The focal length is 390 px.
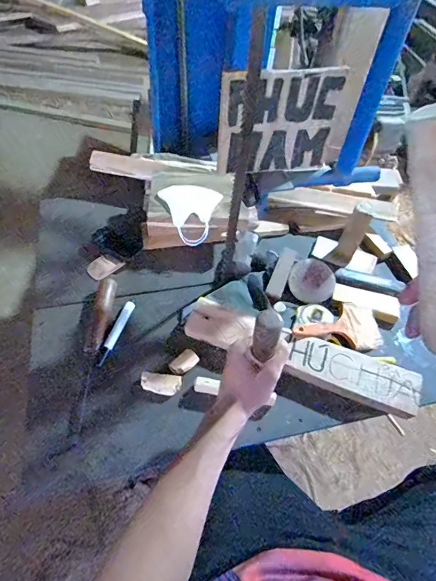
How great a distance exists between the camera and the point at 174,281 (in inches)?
30.37

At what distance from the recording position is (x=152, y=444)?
57.5 centimetres

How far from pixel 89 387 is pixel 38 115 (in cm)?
221.2

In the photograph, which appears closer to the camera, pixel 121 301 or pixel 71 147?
pixel 121 301

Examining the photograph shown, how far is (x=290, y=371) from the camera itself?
0.64 m

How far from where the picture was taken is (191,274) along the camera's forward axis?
77.9cm

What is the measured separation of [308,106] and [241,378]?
39.5 centimetres

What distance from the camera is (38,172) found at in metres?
2.21

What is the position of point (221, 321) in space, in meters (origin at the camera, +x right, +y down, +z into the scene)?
(0.006, 0.053, 0.670)

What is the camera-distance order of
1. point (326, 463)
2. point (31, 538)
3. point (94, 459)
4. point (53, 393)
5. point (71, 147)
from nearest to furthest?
point (31, 538) < point (94, 459) < point (53, 393) < point (326, 463) < point (71, 147)

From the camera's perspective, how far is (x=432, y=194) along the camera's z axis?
23.2 centimetres

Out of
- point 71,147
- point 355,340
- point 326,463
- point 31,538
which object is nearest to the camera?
point 31,538

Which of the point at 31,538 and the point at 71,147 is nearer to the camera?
the point at 31,538

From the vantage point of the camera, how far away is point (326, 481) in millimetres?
1263

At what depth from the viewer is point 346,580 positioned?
46.5 cm

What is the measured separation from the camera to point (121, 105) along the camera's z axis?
249.7 centimetres

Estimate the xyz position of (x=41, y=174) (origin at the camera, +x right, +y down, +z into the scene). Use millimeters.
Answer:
(-1016, -669, 2217)

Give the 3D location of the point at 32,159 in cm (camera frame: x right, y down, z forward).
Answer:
(-106.0, -74.6, 219.9)

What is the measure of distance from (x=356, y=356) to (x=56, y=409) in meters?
0.49

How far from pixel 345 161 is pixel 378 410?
1.334ft

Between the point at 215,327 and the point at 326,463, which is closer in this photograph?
the point at 215,327

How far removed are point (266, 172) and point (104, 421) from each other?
464 mm

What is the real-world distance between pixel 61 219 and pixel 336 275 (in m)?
0.62
